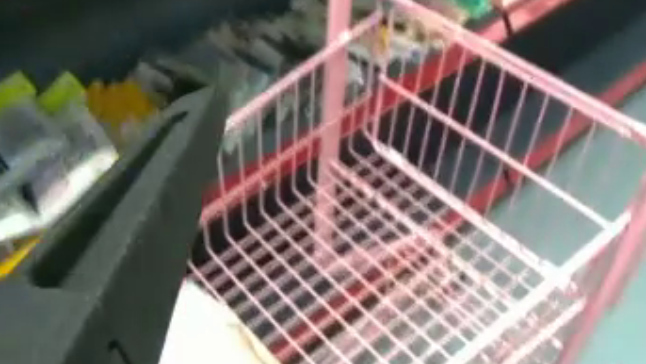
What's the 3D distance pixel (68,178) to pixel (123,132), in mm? Approximately 100 mm
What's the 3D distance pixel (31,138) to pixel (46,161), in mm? Approximately 36 mm
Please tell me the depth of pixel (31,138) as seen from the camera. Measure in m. Approximately 0.886 m
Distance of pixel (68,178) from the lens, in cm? Approximately 87.3 cm
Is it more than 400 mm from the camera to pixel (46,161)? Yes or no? Yes
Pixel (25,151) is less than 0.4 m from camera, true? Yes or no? No
